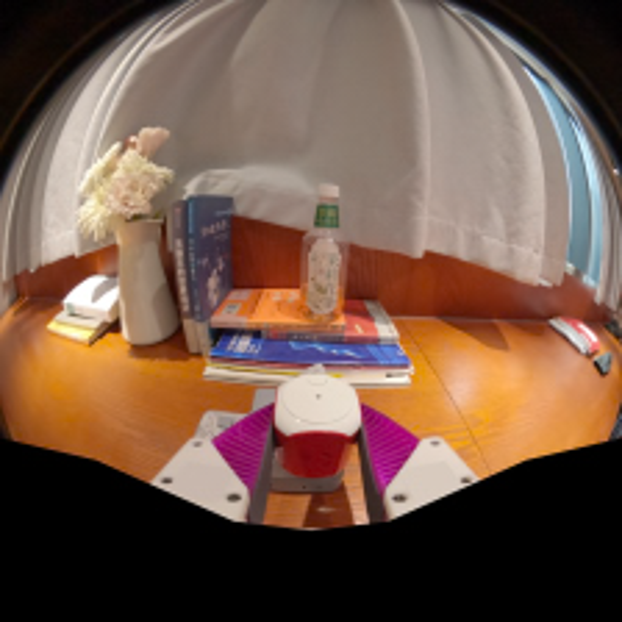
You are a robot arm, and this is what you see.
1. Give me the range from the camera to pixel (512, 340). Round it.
Approximately 43 cm
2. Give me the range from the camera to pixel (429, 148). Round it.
Approximately 27 cm
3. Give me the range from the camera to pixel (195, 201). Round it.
Approximately 26 cm
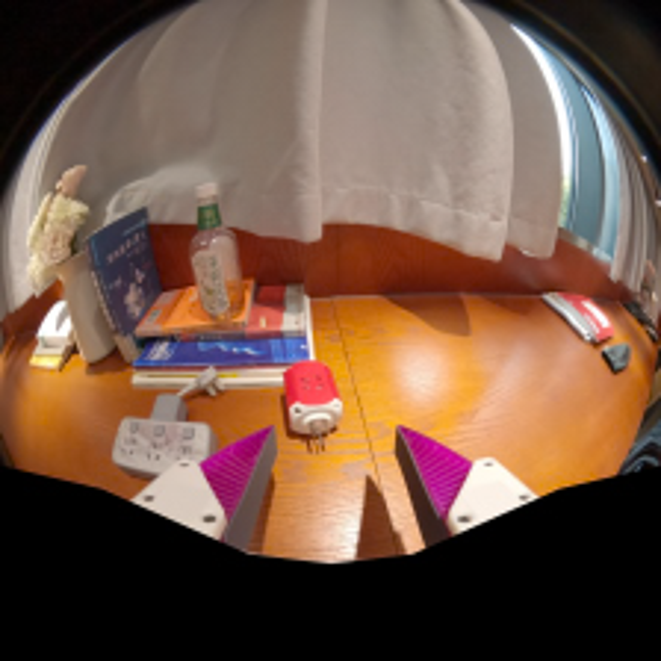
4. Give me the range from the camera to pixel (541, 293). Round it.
Approximately 60 cm
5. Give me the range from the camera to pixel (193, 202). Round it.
Approximately 36 cm
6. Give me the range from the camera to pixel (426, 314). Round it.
Approximately 49 cm
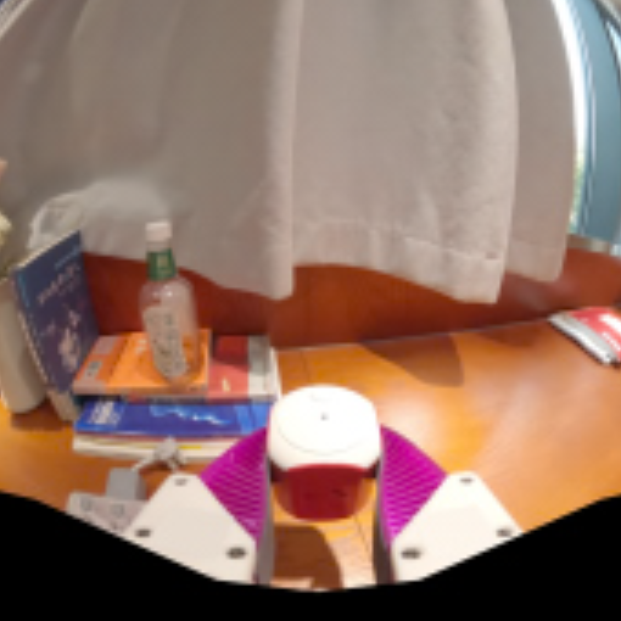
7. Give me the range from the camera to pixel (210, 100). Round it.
Approximately 33 cm
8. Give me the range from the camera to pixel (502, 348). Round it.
Approximately 56 cm
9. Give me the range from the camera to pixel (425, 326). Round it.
Approximately 60 cm
